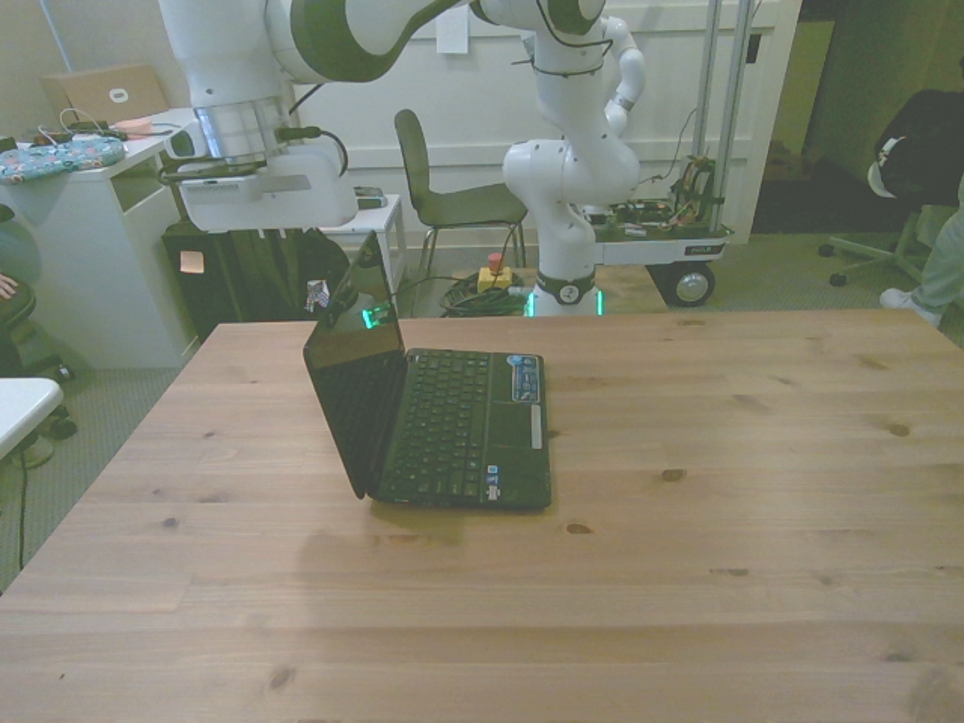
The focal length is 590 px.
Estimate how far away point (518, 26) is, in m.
0.85
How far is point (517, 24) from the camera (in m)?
0.85
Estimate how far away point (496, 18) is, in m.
0.86
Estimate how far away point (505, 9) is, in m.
0.83
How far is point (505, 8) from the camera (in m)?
0.83
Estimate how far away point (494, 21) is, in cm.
87.6
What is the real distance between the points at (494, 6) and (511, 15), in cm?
2.9
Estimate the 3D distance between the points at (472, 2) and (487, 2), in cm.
3.0
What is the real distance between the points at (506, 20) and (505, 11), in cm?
1.7
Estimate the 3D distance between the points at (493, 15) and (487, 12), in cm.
1.1
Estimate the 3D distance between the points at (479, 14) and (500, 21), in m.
0.04
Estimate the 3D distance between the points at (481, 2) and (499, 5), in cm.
3.6
